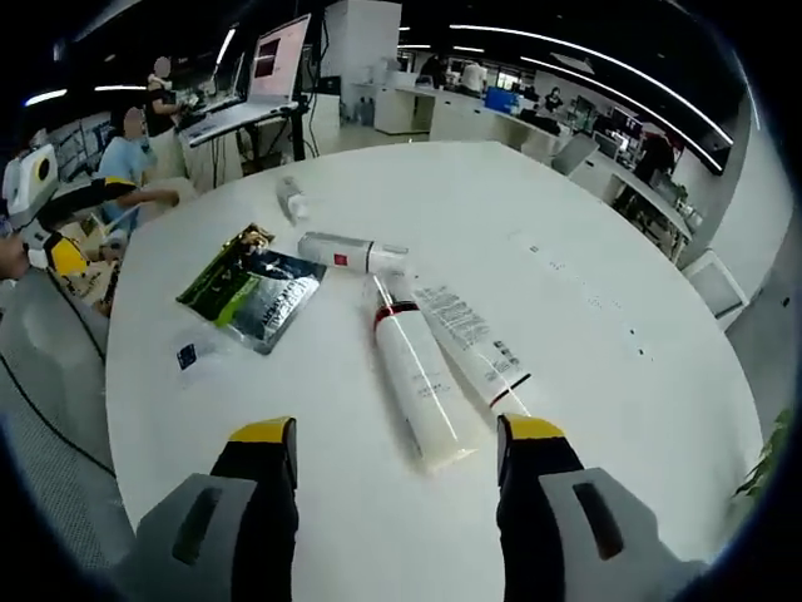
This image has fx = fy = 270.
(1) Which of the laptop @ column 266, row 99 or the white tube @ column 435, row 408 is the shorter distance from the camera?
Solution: white tube
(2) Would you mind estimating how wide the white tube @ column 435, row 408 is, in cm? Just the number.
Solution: 4.1
